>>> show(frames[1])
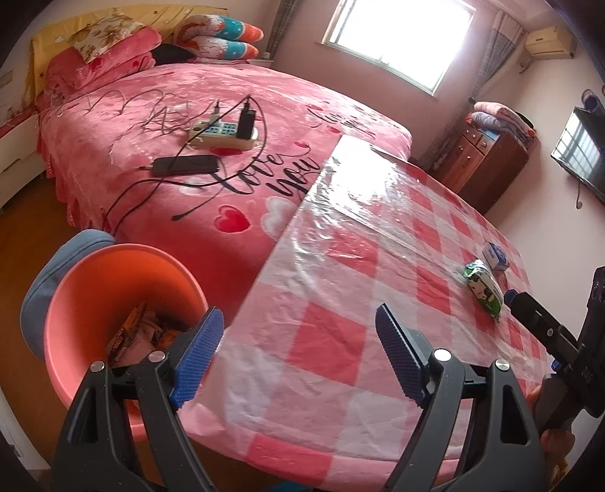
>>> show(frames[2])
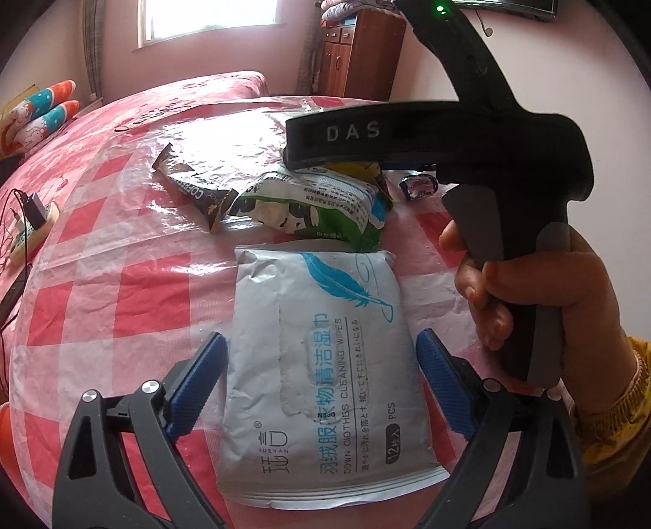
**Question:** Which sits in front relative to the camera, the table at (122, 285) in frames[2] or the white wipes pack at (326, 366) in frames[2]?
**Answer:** Between the white wipes pack at (326, 366) in frames[2] and the table at (122, 285) in frames[2], the nearer to the camera turns out to be the white wipes pack.

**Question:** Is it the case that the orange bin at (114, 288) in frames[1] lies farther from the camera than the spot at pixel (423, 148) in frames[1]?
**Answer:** no

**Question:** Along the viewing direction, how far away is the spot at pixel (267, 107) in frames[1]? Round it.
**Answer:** The distance from the camera to the spot at pixel (267, 107) in frames[1] is 75 cm.

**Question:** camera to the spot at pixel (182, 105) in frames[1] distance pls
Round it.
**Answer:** The spot at pixel (182, 105) in frames[1] appears at a camera distance of 61 cm.

